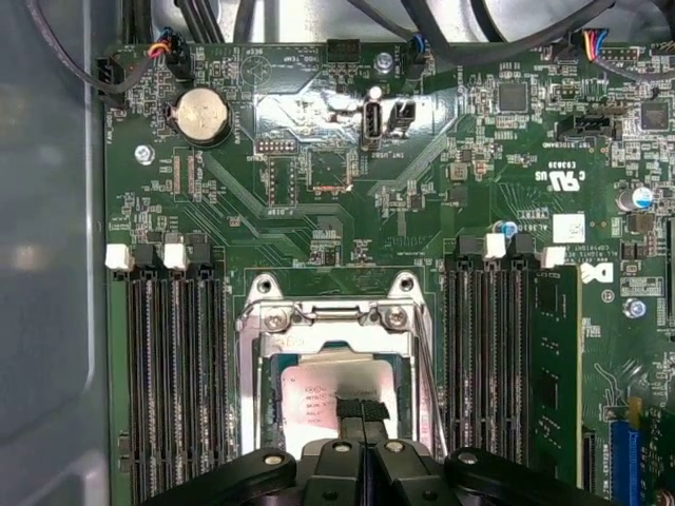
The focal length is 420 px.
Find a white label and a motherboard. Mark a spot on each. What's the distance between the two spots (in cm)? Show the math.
White label: at (567, 226), depth: about 17.0 cm
Motherboard: at (345, 218), depth: about 16.9 cm
Gap across the image: about 9.1 cm
Depth gap = 17.0 - 16.9 = 0.1 cm
Straight-line distance = sqrt(gap across the image^2 + depth gap^2) = sqrt(9.1^2 + 0.1^2) = 9.1 cm
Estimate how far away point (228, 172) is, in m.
0.168
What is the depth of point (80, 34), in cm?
15.6
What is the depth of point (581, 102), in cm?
17.0
